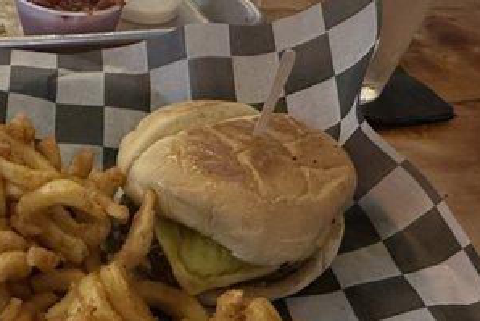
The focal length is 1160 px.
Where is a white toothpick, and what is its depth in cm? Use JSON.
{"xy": [276, 89], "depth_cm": 55.0}
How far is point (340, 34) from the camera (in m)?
0.639
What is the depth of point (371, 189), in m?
0.633
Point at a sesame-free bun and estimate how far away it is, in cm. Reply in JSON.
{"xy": [240, 179], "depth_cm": 56.3}
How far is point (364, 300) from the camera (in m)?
0.597
